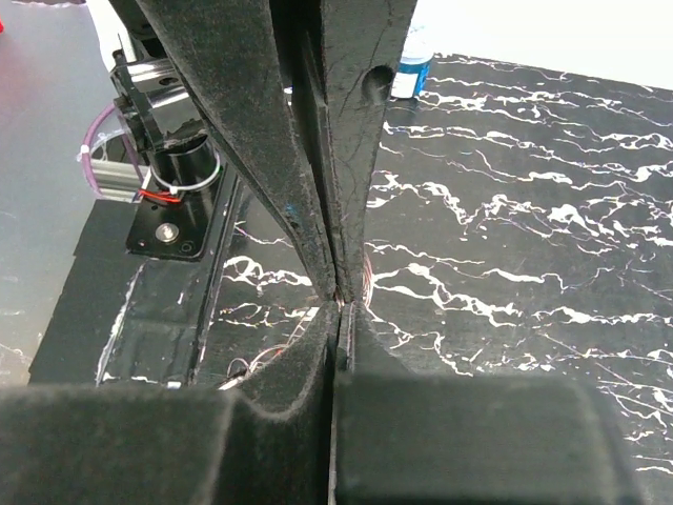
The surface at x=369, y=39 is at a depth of 9 cm.
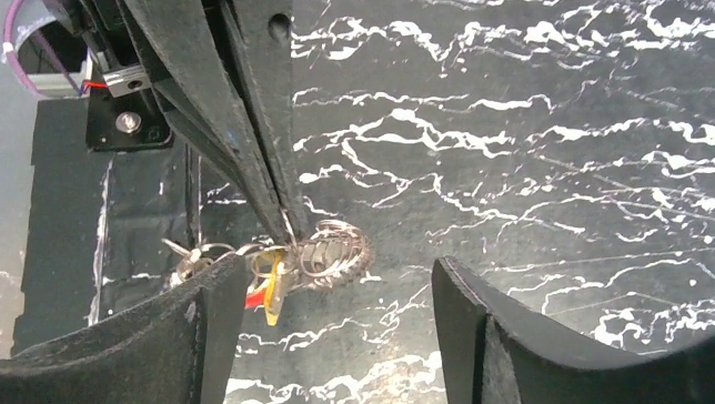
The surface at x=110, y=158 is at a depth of 40 cm.
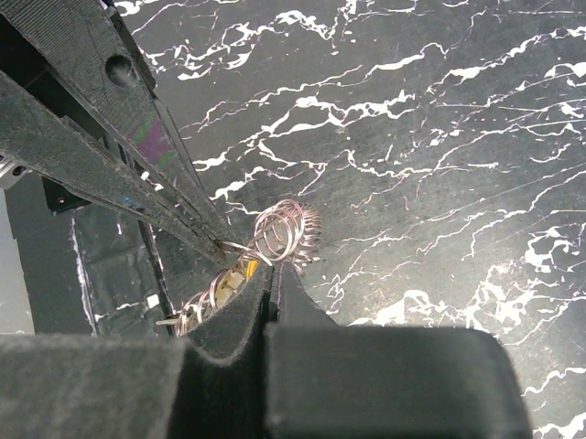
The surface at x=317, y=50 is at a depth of 41 cm.
